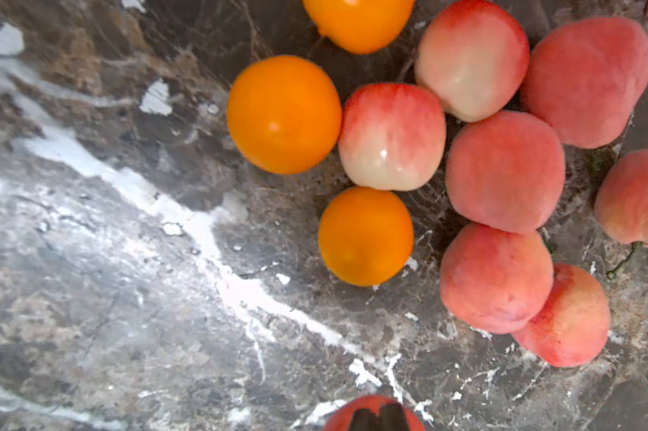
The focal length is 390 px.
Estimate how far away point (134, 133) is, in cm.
12.1
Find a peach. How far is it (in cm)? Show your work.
Location: (497, 268)
Endpoints: (441, 272), (551, 287)
Span in the image = sqrt((551 - 441)^2 + (287 - 272)^2) = 111 px
True span ≈ 3.9 cm
Depth = focal length * true span / span in the image = 390 * 3.9 / 111 = 13.7 cm
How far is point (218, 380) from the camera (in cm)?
15.5
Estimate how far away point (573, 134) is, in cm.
13.6
